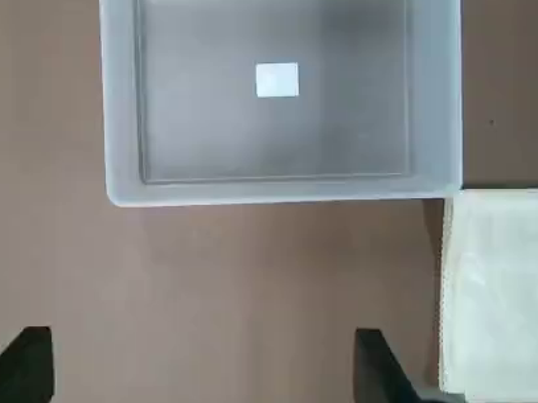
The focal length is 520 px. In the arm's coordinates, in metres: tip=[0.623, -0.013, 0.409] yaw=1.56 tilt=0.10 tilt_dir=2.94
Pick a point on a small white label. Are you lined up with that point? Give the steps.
Small white label: at (276, 79)
Spot straight below the gripper: (225, 206)
Gap right in the picture ≈ 0.058 m
Gap up in the picture ≈ 0.139 m
Picture right, in the arm's axes = (cos(yaw), sin(yaw)) = (cos(1.56), sin(1.56)) = (0.011, 1.000)
Picture up, in the arm's axes = (-sin(yaw), cos(yaw)) = (-1.000, 0.011)
Move = gap right × picture right + gap up × picture up = 0.058 × (0.011, 1.000) + 0.139 × (-1.000, 0.011) = (-0.138, 0.060) m
Goal = tip + move = (0.623, -0.013) + (-0.138, 0.060) = (0.485, 0.047) m
Distance to move = √((-0.138)² + 0.060²) = 0.150 m
Lined up (within 0.02 m)? 0.150 ≥ 0.02, so no
